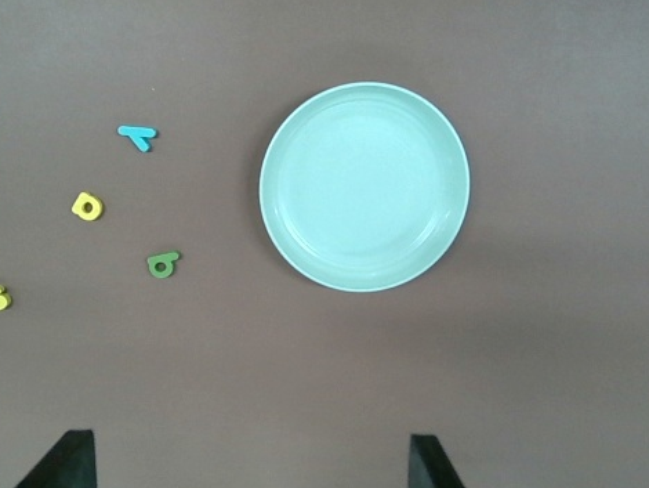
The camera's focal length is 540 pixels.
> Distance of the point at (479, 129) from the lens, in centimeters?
around 52.6 cm
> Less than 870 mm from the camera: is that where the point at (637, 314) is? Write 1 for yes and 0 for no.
1
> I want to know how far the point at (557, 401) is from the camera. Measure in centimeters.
around 60.5 cm
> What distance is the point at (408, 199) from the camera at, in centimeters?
around 53.5 cm
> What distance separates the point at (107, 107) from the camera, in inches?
around 19.6 in
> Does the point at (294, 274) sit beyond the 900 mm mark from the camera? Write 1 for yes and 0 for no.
0
